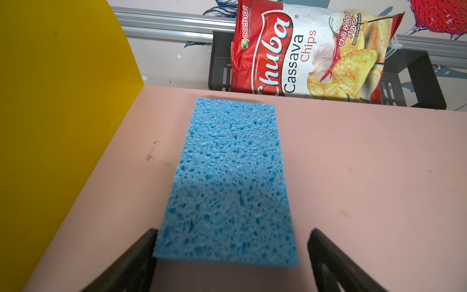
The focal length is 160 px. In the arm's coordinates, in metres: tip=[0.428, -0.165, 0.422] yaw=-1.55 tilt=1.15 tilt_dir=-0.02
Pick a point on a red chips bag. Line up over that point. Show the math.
Red chips bag: pixel (298, 50)
Going straight down, the gripper lands at: (231, 237)
Offset right in the image ≈ 0.109 m
Offset up in the image ≈ 0.253 m
Image right, in the arm's axes = (cos(yaw), sin(yaw)) = (cos(-1.55), sin(-1.55)) = (0.021, -1.000)
Image up, in the arm's axes = (-sin(yaw), cos(yaw)) = (1.000, 0.021)
Move = offset right × image right + offset up × image up = 0.109 × (0.021, -1.000) + 0.253 × (1.000, 0.021) = (0.255, -0.104) m
New position = tip + move = (0.428, -0.165) + (0.255, -0.104) = (0.683, -0.269) m
Length of the move = √(0.255² + (-0.104)²) = 0.275 m
Lined up before the move (within 0.02 m)? 0.275 ≥ 0.02, so no
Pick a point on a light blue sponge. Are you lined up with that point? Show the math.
Light blue sponge: pixel (231, 164)
Going straight down, the gripper lands at: (231, 237)
Offset right in the image ≈ 0.000 m
Offset up in the image ≈ 0.042 m
Image right, in the arm's axes = (cos(yaw), sin(yaw)) = (cos(-1.55), sin(-1.55)) = (0.021, -1.000)
Image up, in the arm's axes = (-sin(yaw), cos(yaw)) = (1.000, 0.021)
Move = offset right × image right + offset up × image up = 0.000 × (0.021, -1.000) + 0.042 × (1.000, 0.021) = (0.042, 0.001) m
New position = tip + move = (0.428, -0.165) + (0.042, 0.001) = (0.470, -0.164) m
Length of the move = √(0.042² + 0.001²) = 0.042 m
Lined up (within 0.02 m)? 0.042 ≥ 0.02, so no
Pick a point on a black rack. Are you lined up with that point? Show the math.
Black rack: pixel (416, 83)
Going straight down, the gripper lands at: (231, 237)
Offset right in the image ≈ 0.360 m
Offset up in the image ≈ 0.258 m
Image right, in the arm's axes = (cos(yaw), sin(yaw)) = (cos(-1.55), sin(-1.55)) = (0.021, -1.000)
Image up, in the arm's axes = (-sin(yaw), cos(yaw)) = (1.000, 0.021)
Move = offset right × image right + offset up × image up = 0.360 × (0.021, -1.000) + 0.258 × (1.000, 0.021) = (0.266, -0.355) m
New position = tip + move = (0.428, -0.165) + (0.266, -0.355) = (0.694, -0.520) m
Length of the move = √(0.266² + (-0.355)²) = 0.444 m
Lined up (within 0.02 m)? 0.444 ≥ 0.02, so no
